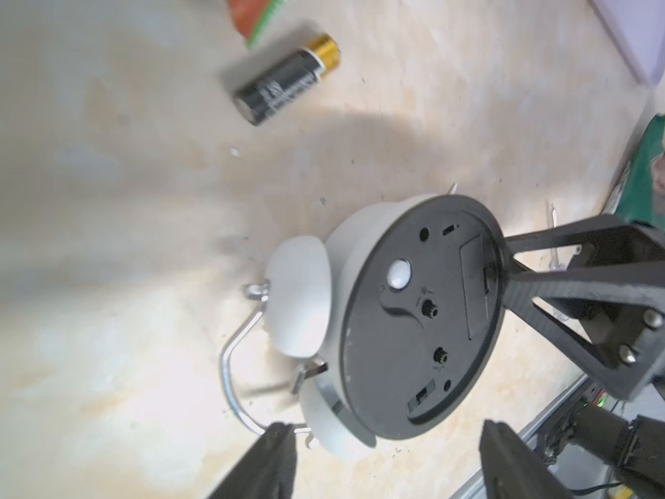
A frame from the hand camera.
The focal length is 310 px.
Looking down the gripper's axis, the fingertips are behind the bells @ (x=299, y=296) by three centimetres.
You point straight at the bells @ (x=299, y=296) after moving three centimetres to the left and two centimetres up.
